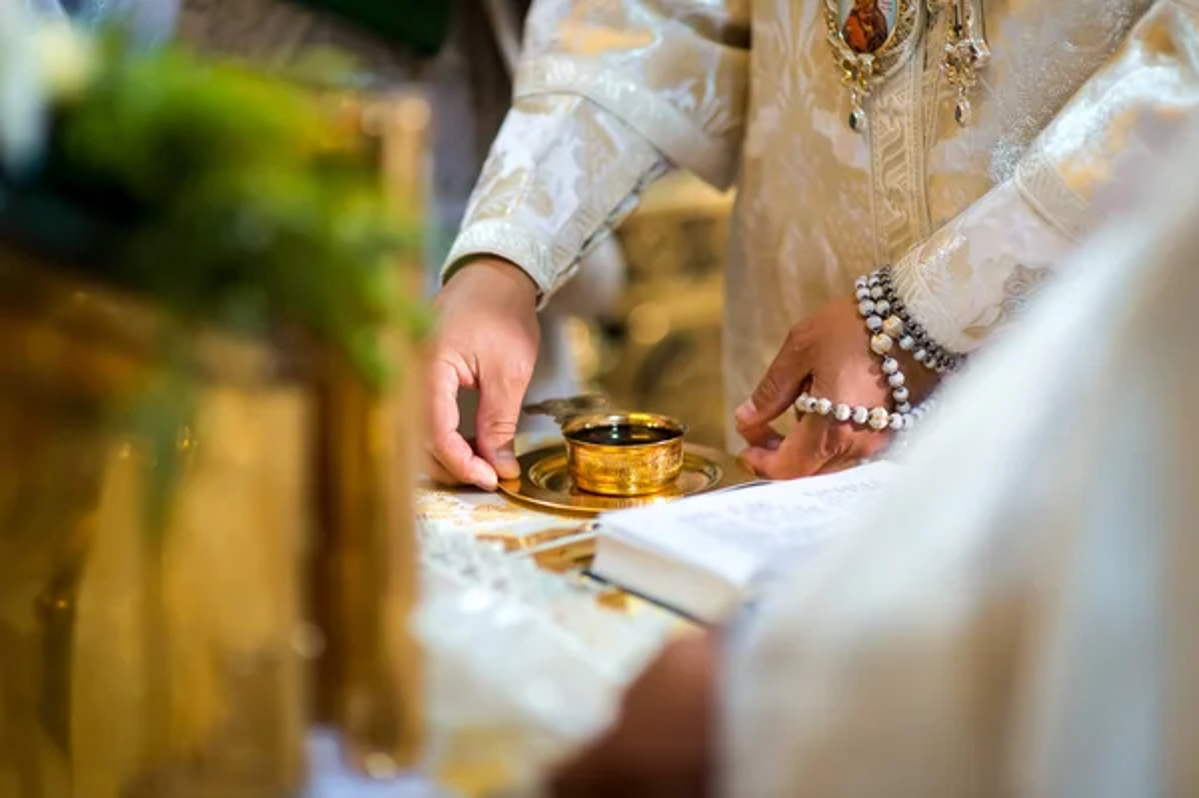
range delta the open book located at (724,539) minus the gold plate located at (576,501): -0.19 meters
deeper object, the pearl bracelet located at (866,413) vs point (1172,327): the pearl bracelet located at (866,413)
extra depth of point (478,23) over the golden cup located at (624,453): 0.54 meters
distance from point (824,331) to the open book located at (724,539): 0.30 meters
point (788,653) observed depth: 1.01 meters
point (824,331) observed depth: 1.48 meters
